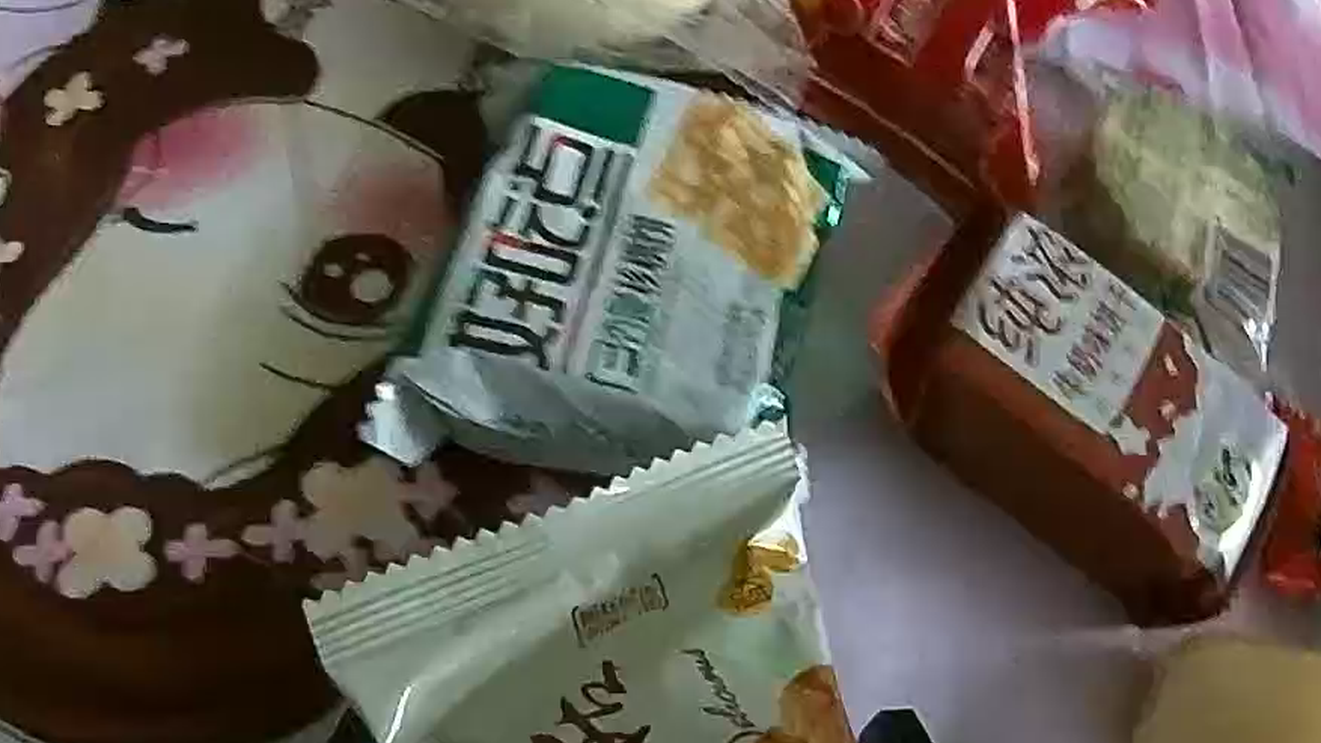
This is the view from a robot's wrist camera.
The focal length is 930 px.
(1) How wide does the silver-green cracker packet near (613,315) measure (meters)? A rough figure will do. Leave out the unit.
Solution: 0.05
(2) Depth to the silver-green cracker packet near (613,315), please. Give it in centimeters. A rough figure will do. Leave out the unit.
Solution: 12
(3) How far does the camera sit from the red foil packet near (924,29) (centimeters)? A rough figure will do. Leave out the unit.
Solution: 15
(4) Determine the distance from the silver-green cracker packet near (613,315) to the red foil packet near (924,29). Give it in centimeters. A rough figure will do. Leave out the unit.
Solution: 8
